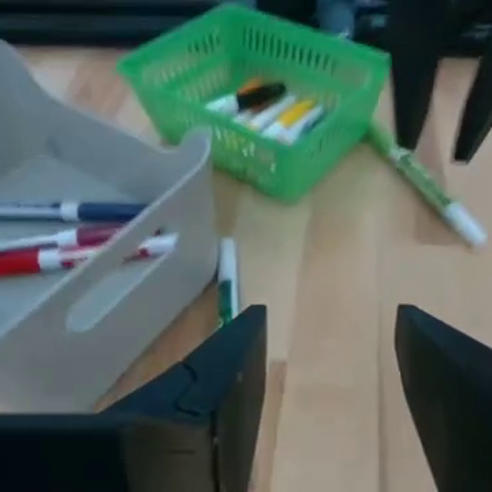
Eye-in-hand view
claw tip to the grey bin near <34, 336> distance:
10.5 cm.
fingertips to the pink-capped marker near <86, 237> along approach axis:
14.3 cm.
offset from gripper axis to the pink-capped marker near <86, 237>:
Left 12.9 cm, down 2.3 cm.
